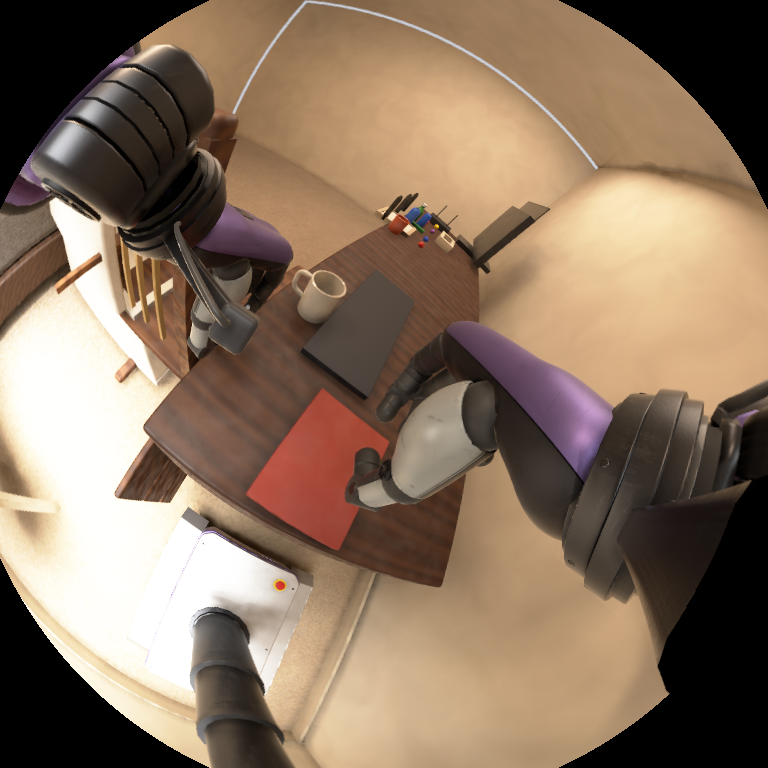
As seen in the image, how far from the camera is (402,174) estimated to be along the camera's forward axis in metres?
2.450

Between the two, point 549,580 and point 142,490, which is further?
point 549,580

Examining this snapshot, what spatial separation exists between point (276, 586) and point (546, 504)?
0.905 metres

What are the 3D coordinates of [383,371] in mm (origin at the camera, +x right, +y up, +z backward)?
(-1, 28, -577)

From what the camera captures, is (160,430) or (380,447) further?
(380,447)

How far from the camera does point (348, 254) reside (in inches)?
28.09

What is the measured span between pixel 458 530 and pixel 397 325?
783mm

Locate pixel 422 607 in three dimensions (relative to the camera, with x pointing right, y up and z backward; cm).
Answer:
(14.2, -82.4, -67.4)

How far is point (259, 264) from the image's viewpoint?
226 mm

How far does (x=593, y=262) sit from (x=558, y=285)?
285 millimetres

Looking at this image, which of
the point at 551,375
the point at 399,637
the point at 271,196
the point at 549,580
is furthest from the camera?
the point at 271,196

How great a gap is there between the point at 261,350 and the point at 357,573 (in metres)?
1.165

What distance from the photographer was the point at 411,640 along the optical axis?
57.6cm

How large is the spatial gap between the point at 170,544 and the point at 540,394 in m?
1.054

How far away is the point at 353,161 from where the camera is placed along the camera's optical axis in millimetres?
2441

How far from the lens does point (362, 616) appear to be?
82.0 cm

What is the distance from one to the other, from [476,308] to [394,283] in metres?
0.557

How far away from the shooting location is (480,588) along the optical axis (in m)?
0.584

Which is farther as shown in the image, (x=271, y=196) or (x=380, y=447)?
(x=271, y=196)

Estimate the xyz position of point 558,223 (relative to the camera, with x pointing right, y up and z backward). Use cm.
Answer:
(161.1, 148.2, -162.2)

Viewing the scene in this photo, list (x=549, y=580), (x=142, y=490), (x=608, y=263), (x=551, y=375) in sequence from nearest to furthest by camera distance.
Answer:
(x=551, y=375) < (x=142, y=490) < (x=549, y=580) < (x=608, y=263)

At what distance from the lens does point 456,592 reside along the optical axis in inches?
24.97

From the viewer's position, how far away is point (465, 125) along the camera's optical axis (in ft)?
5.725
